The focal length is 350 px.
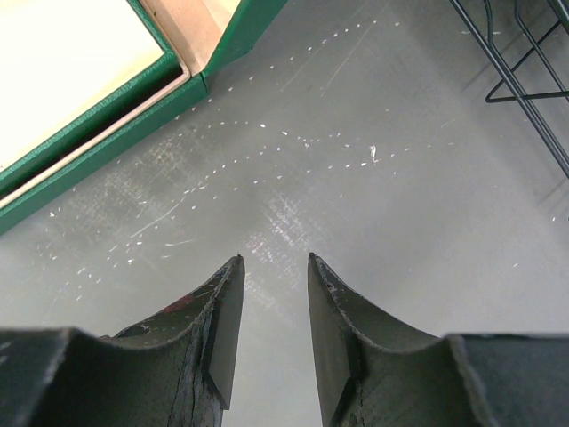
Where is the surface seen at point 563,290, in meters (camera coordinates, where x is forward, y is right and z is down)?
(0.301, 0.244, 0.065)

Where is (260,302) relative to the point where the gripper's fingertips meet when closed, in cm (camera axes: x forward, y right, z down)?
(11.0, -1.4, 4.4)

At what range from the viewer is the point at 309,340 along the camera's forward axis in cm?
27.2

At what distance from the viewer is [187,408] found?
0.207ft

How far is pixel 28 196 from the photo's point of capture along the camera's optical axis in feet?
0.562

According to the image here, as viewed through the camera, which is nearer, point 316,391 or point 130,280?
point 130,280

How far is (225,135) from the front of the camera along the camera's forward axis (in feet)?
0.757

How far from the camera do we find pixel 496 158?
0.873 ft

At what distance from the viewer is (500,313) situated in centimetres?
29.6

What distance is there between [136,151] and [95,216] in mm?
51

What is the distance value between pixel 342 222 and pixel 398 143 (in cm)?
7.0

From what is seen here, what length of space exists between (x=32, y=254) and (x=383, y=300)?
25.2 cm

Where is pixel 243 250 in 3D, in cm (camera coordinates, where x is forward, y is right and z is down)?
(24.9, -2.9, 2.4)

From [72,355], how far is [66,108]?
0.183 meters

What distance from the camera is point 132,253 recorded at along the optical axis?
0.236 m

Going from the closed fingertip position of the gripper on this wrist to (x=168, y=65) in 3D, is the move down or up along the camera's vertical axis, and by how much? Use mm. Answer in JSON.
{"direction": "up", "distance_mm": 89}

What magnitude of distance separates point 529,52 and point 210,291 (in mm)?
281

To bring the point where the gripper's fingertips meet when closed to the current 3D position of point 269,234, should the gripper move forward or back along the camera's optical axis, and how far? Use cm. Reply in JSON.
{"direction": "forward", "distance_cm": 10.0}

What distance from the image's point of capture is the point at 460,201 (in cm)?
26.8

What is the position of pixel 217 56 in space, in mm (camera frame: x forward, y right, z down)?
(151, -29, -70)

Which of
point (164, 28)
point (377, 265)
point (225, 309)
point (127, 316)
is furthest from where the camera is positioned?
point (377, 265)

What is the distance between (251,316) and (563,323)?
28.0cm

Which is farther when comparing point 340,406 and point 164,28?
point 164,28

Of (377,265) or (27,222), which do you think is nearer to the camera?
(27,222)

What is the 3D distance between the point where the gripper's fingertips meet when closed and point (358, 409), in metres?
0.088

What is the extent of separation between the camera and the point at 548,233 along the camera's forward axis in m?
0.287

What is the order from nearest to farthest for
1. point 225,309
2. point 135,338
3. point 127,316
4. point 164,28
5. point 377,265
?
point 135,338, point 225,309, point 164,28, point 127,316, point 377,265
